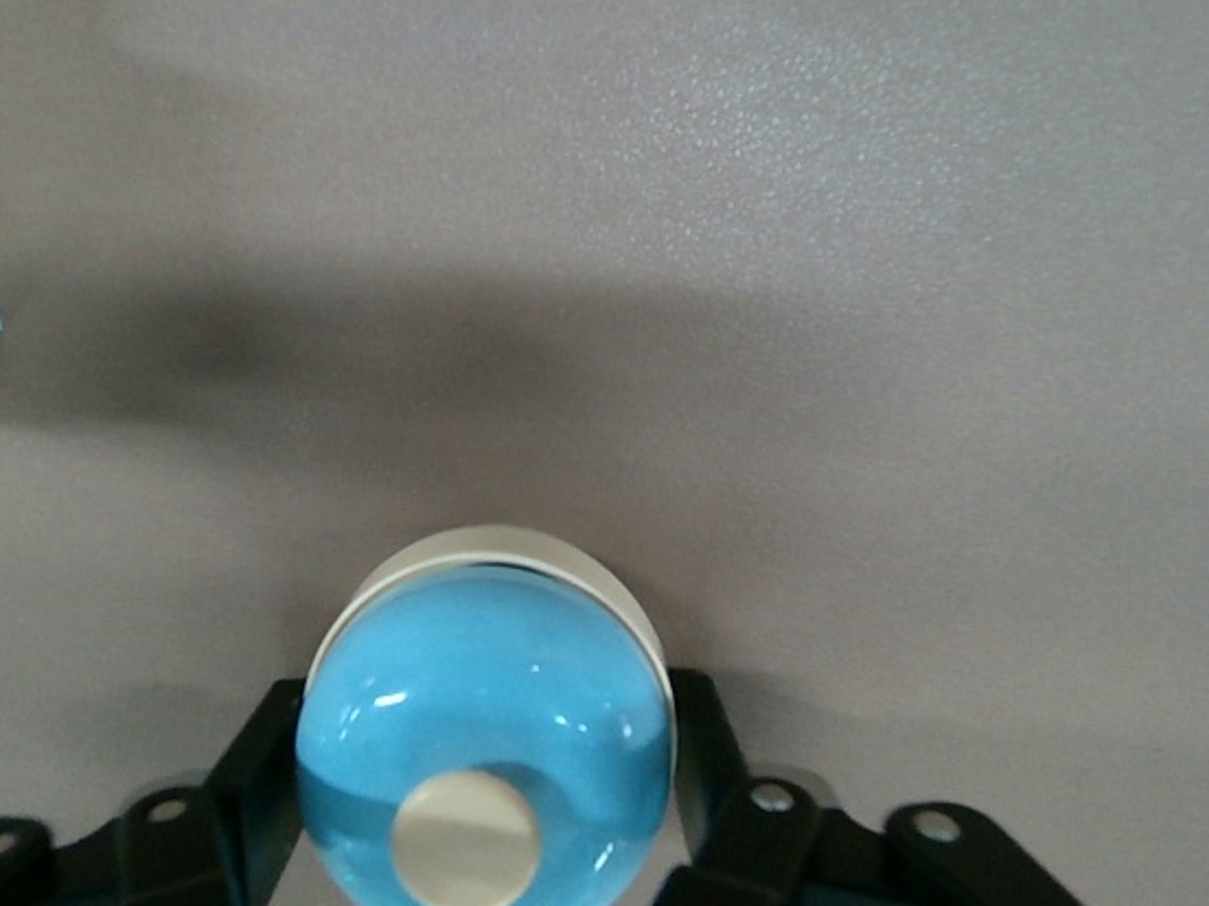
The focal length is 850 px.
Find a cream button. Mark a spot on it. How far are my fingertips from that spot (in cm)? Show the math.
Where the fingertips would meet: pixel (492, 712), depth ~ 16.4 cm
Cream button: pixel (467, 848), depth ~ 11.5 cm
Ahead = object depth - fingertip depth = 11.5 - 16.4 = -4.9 cm
Right of the fingertips ~ 0.0 cm
Down from the fingertips ~ 0.1 cm
Total distance = sqrt(ahead**2 + right**2 + down**2) = sqrt((-4.9)**2 + 0.0**2 + 0.1**2) = 4.9 cm
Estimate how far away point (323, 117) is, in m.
0.135
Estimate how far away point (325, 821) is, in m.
0.123
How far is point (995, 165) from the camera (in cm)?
13.1
